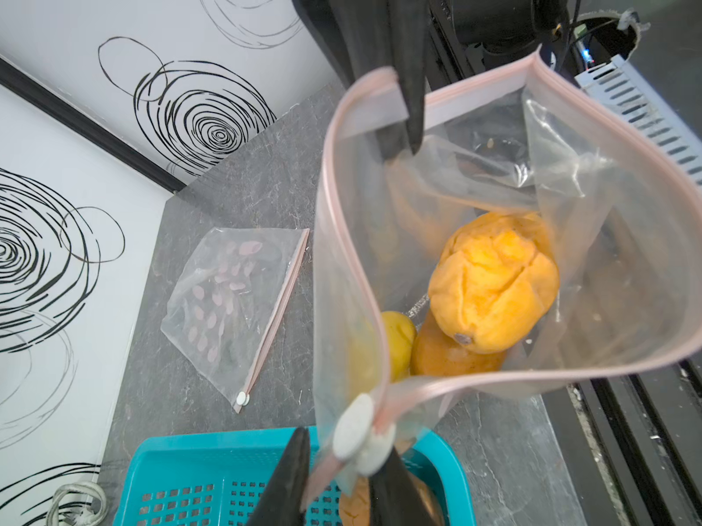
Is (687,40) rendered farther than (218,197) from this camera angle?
No

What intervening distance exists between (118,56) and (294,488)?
0.791 meters

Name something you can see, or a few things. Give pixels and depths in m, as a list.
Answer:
- white slider (354, 432): 0.072 m

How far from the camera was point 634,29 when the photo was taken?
31.0 cm

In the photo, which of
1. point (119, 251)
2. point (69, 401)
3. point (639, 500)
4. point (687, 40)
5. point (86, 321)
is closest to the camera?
point (639, 500)

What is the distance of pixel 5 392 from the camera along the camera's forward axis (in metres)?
0.451

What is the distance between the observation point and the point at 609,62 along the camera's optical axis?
311mm

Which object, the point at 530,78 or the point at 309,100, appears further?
the point at 309,100

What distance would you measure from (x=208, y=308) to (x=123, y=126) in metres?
0.501

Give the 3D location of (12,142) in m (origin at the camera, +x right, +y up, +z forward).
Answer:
(-0.655, 0.219, 0.550)

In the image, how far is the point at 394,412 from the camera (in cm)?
7.7

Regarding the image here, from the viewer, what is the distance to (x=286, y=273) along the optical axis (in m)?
0.444

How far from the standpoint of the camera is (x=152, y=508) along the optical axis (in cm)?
30.5

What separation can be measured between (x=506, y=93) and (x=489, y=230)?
0.061 meters

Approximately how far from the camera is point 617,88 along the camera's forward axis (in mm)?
296

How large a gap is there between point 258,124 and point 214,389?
1.848ft

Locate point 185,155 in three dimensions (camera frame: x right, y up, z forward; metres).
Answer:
(-0.435, 0.265, 0.764)

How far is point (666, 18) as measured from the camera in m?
0.299
